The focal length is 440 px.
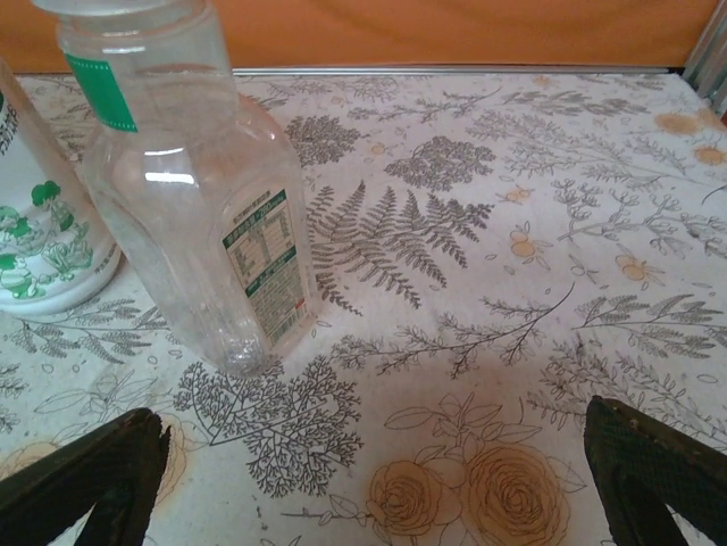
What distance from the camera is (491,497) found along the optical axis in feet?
0.54

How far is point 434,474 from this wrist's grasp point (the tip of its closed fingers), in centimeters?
8.9

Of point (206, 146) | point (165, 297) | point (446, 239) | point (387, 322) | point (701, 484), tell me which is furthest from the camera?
point (446, 239)

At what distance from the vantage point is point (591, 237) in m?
0.25

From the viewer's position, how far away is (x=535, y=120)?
1.069 ft

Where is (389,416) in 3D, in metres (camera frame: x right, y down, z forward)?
(0.010, 0.058, 0.184)

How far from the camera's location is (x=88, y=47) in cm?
10.0

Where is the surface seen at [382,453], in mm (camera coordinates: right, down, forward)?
(7, 70, 175)

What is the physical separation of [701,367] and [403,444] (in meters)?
0.14

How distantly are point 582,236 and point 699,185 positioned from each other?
9.8cm

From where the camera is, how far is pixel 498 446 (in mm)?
176

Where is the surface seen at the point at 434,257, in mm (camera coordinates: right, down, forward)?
(37, -11, 240)

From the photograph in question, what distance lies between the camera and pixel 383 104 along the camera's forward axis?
0.34 metres

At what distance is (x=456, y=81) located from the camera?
36.5cm

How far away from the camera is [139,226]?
133 millimetres

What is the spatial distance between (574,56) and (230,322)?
1.325ft

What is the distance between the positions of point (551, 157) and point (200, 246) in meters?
0.25

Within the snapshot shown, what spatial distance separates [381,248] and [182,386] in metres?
0.12

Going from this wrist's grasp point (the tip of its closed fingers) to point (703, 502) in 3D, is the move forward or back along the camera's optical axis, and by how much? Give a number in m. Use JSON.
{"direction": "back", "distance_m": 0.033}

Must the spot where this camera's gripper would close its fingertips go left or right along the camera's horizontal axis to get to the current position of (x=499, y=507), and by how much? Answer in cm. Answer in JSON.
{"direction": "right", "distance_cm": 4.7}

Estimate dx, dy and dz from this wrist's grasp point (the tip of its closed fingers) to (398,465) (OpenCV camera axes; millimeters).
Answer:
(11, 41, 76)

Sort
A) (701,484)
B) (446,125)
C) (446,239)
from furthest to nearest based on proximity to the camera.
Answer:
(446,125) → (446,239) → (701,484)

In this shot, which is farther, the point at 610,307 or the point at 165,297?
the point at 610,307

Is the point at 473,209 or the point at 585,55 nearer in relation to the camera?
the point at 473,209

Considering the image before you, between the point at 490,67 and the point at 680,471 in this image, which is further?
the point at 490,67

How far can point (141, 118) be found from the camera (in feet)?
0.37
